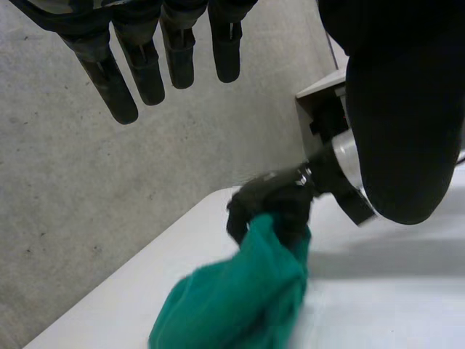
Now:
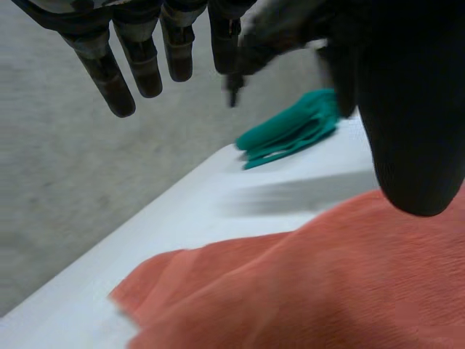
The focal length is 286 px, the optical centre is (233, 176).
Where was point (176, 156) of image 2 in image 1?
[168, 202]
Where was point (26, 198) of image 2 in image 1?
[21, 250]
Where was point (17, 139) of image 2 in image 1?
[17, 189]
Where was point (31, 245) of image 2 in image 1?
[21, 298]
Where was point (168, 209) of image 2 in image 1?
[163, 261]
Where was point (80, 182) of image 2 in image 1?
[75, 231]
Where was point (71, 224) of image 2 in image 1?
[63, 274]
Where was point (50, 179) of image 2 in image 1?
[46, 229]
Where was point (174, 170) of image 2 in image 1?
[165, 216]
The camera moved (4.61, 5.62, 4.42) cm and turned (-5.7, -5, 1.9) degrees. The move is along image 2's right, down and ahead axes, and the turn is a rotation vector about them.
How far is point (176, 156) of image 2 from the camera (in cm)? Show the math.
Match in image 1: (168, 202)
Lens distortion: small
With the camera's turn undone = (168, 202) rotated by (5.7, 5, -1.9) degrees = (194, 175)
Shift in y = 175 - 156 = 19 px
Pixels from centre = 175 - 176 = -1 px
Depth = (focal length * move down - pixels from centre * move ahead) / shift = (286 * 5.62 - (-1) * 4.42) / 19 = (1607.32 - (-4.42)) / 19 = 1611.74 / 19 = 84.8 cm
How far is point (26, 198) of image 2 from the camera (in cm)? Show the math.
Match in image 1: (21, 250)
Lens distortion: small
With the camera's turn undone = (21, 250) rotated by (5.7, 5, -1.9) degrees = (63, 223)
Shift in x = 63 - 26 = 37 px
Pixels from centre = 63 - 233 = -170 px
Depth = (focal length * move right - pixels from centre * move ahead) / shift = (286 * 4.61 - (-170) * 4.42) / 37 = (1318.46 - (-751.4)) / 37 = 2069.86 / 37 = 55.9 cm
